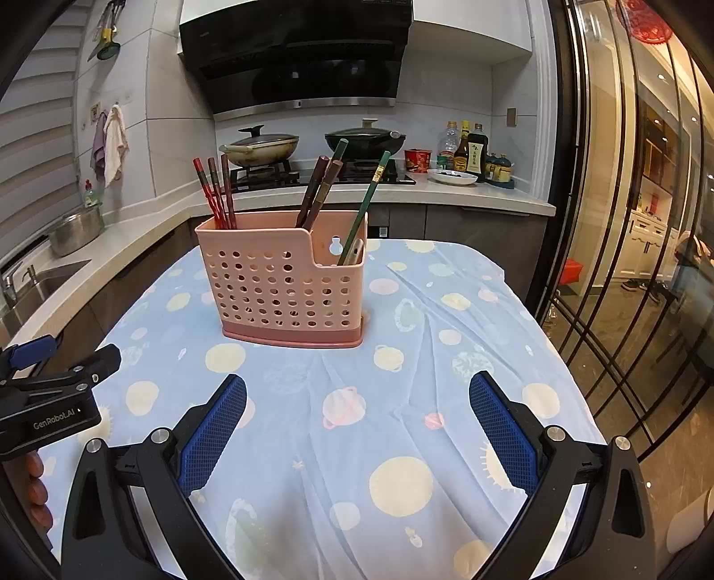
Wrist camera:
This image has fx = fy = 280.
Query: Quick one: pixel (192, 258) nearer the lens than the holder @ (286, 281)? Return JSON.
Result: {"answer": false}
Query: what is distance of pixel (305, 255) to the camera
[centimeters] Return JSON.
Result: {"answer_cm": 26.0}
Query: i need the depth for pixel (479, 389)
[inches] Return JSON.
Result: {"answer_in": 3.7}
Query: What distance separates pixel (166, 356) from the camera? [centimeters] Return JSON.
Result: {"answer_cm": 29.0}
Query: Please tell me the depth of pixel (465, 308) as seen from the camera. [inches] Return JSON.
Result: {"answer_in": 15.3}
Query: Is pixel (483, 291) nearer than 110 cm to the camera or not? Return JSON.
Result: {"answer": true}
